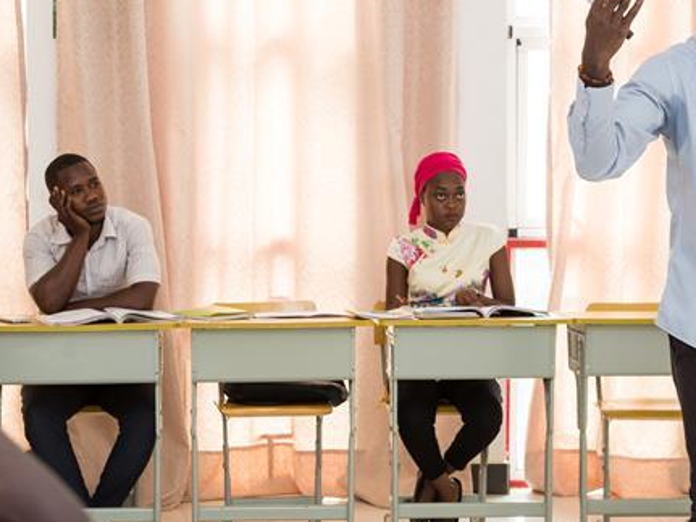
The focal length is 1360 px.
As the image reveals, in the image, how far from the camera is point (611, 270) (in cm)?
524

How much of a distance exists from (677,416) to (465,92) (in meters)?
1.55

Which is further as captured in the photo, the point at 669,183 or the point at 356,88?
the point at 356,88

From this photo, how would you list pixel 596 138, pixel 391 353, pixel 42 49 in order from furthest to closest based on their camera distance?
1. pixel 42 49
2. pixel 391 353
3. pixel 596 138

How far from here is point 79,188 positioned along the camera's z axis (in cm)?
452

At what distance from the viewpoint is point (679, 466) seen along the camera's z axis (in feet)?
17.4

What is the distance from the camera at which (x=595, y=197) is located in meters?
5.23

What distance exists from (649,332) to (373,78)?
1.51 metres

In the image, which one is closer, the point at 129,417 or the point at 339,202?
the point at 129,417

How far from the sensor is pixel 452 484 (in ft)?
15.0

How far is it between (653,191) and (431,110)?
913 mm

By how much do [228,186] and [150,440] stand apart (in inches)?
45.6

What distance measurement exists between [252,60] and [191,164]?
46 cm

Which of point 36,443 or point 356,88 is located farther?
point 356,88

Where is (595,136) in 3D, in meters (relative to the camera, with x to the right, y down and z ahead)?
(0.48, -0.24, 2.65)

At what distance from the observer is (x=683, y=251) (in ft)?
9.28

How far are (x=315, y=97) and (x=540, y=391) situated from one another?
142 cm

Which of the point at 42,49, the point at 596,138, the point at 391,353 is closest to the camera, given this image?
the point at 596,138

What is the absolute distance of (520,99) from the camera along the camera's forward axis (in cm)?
542

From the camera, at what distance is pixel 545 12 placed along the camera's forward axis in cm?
539

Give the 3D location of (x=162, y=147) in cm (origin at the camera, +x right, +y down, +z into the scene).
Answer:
(-70, -42, 508)

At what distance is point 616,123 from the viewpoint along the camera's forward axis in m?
2.69

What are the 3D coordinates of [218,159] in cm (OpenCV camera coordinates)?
(-49, -39, 513)
